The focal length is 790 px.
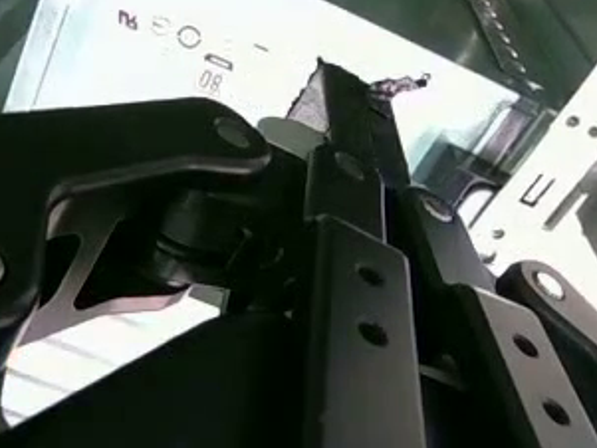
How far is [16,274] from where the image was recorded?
7.4cm

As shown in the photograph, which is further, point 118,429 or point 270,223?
point 270,223

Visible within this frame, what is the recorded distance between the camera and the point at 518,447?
7.9cm

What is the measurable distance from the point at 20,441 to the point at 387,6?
189 millimetres

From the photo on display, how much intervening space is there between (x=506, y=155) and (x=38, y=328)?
0.540ft

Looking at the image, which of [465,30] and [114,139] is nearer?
[114,139]

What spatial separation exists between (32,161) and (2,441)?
0.115ft

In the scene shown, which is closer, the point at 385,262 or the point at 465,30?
the point at 385,262

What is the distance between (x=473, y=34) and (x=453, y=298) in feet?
0.539

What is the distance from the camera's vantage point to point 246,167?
0.109m

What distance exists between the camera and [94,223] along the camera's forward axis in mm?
96

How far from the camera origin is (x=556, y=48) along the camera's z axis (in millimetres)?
253

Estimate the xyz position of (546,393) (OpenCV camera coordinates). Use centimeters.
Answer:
(2.7, 1.8, 8.7)

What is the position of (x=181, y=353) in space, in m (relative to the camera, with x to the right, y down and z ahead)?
(-0.012, 0.013, 0.081)

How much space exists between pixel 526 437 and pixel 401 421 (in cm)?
1.4

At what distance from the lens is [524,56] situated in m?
0.247

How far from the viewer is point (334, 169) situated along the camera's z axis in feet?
0.391

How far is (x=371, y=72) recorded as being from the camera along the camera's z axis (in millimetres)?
217

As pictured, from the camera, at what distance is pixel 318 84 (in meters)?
0.152

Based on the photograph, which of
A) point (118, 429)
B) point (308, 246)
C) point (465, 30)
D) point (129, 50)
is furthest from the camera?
point (465, 30)

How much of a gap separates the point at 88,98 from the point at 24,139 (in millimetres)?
138

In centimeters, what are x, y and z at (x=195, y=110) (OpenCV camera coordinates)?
(-1.5, -1.7, 11.4)

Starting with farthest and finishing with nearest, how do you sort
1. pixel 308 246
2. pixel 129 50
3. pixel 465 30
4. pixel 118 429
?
pixel 465 30
pixel 129 50
pixel 308 246
pixel 118 429
